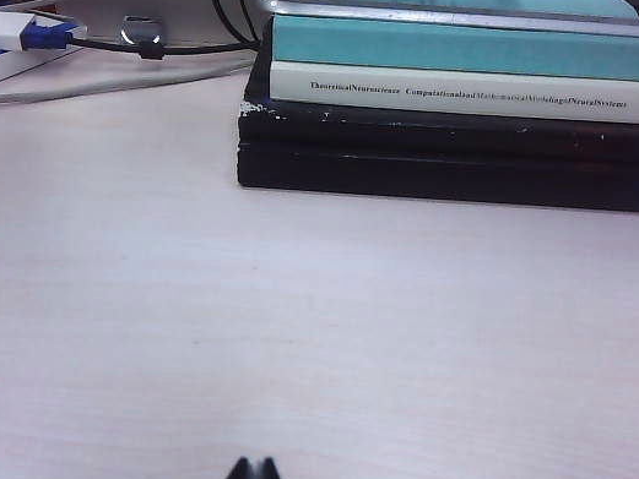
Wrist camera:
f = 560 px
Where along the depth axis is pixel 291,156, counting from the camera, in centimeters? ~36.9cm
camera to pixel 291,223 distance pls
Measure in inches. ~13.8in
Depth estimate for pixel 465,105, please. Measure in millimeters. ~378mm
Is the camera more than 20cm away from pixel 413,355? Yes
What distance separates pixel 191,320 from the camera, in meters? ~0.279m
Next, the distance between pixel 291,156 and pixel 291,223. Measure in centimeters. ~4.8cm
